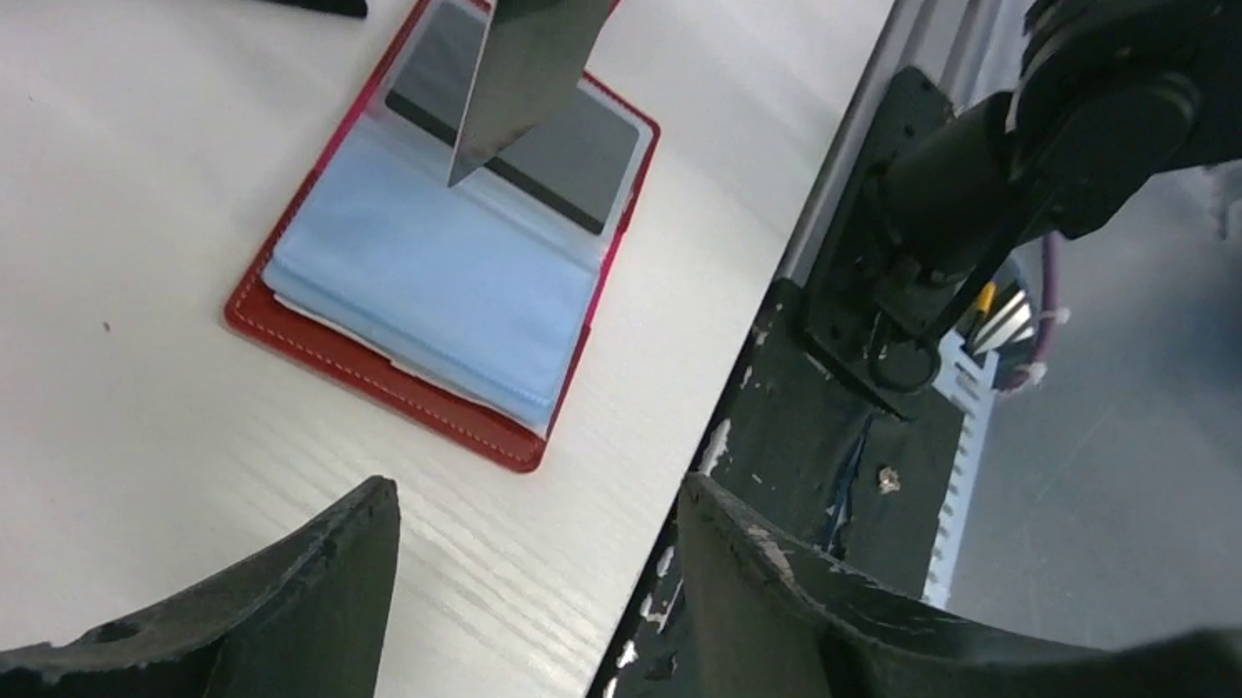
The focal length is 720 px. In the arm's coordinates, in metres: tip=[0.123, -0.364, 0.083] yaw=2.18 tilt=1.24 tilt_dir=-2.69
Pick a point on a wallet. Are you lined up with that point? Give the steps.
Wallet: pixel (419, 287)
Where the gripper would land if it went straight down: (436, 538)
Error right in the image ≈ -0.012 m
Error up in the image ≈ 0.074 m
Image right, in the arm's axes = (cos(yaw), sin(yaw)) = (cos(2.18), sin(2.18)) = (-0.572, 0.820)
Image up, in the arm's axes = (-sin(yaw), cos(yaw)) = (-0.820, -0.572)
Move = error right × image right + error up × image up = -0.012 × (-0.572, 0.820) + 0.074 × (-0.820, -0.572) = (-0.054, -0.052) m
Goal = tip + move = (0.123, -0.364) + (-0.054, -0.052) = (0.069, -0.416) m
Length of the move = √((-0.054)² + (-0.052)²) = 0.075 m
Lined up (within 0.02 m)? 0.075 ≥ 0.02, so no
